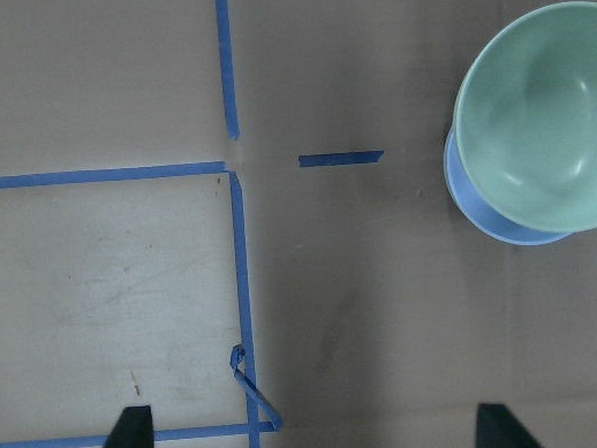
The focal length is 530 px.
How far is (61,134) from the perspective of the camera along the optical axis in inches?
17.26

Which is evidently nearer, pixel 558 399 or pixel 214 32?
pixel 214 32

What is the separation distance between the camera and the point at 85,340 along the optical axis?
460mm

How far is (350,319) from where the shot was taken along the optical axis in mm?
477

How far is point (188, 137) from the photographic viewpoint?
17.59 inches

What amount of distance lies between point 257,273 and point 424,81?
21.7 centimetres

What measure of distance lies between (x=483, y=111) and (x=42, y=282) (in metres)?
0.389

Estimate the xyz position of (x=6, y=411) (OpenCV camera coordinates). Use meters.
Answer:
(-0.258, 0.166, 0.463)

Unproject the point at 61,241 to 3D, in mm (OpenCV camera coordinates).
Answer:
(-202, 15, 449)

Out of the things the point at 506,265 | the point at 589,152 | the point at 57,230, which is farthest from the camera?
the point at 506,265

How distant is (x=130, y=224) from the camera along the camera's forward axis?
0.452 metres

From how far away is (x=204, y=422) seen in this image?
47.8 centimetres

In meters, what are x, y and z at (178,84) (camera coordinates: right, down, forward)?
(-0.100, -0.116, 0.441)

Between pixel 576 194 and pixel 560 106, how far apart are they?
0.068 m

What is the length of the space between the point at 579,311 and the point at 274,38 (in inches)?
14.22

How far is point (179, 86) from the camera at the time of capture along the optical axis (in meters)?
0.441

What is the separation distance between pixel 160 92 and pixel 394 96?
197 mm

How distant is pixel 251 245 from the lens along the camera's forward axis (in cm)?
46.2

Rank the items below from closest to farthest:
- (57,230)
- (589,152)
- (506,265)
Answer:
(589,152), (57,230), (506,265)

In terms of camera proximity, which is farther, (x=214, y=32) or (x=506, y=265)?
(x=506, y=265)

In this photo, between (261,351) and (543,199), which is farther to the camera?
(261,351)

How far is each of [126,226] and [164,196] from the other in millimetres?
42

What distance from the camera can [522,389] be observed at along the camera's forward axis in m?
0.497
